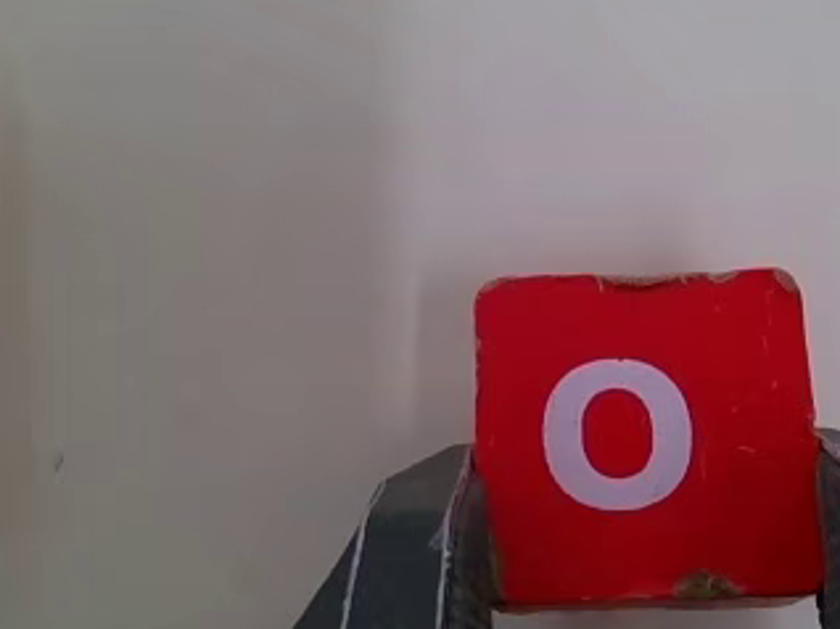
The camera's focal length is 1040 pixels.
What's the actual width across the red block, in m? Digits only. 0.031
